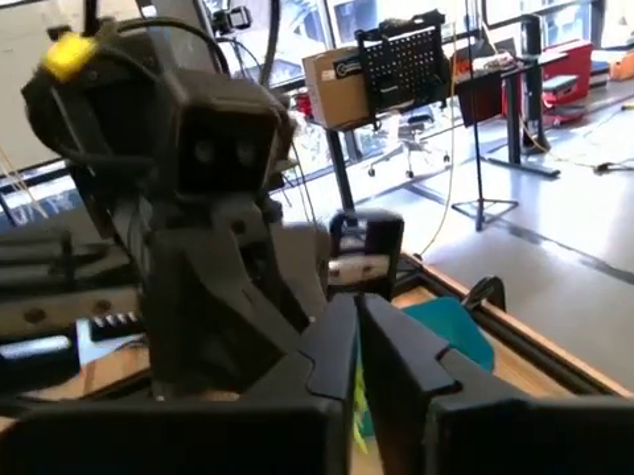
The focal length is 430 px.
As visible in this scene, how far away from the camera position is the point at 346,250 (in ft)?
0.72

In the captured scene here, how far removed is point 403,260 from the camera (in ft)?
2.39

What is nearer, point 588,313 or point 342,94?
point 588,313

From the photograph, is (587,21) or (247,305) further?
(587,21)

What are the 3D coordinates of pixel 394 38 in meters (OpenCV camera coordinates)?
(0.381, -0.979, 2.099)

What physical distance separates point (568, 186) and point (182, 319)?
3095 millimetres

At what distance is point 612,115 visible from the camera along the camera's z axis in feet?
11.94

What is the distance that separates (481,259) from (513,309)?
0.44 meters

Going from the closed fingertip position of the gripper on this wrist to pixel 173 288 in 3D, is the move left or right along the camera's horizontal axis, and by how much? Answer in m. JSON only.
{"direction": "left", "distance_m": 0.061}

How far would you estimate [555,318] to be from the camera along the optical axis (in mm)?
1745

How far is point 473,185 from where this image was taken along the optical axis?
3.07 meters

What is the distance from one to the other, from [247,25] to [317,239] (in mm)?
1214

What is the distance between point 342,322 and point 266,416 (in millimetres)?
53

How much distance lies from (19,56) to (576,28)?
4.47m

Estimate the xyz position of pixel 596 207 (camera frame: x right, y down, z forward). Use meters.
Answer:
(1.603, -0.171, 2.428)

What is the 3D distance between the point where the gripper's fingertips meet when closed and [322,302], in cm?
4.5

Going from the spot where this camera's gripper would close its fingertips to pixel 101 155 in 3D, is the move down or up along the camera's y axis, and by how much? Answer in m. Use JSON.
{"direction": "up", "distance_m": 0.059}

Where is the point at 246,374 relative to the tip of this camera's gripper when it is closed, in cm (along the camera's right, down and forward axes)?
(-3.5, 2.6, 3.2)

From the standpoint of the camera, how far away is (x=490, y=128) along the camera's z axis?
3865mm

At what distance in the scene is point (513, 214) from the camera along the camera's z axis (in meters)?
2.60

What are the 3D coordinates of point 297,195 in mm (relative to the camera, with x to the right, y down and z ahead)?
(-149, -329, 3392)

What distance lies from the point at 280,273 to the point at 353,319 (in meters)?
0.08

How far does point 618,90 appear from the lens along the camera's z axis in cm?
406.2

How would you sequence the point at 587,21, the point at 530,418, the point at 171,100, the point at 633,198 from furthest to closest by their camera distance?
1. the point at 587,21
2. the point at 633,198
3. the point at 171,100
4. the point at 530,418

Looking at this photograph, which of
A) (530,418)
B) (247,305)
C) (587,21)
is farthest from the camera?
(587,21)

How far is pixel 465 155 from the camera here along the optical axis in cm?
350.3

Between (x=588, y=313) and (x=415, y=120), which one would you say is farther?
(x=415, y=120)
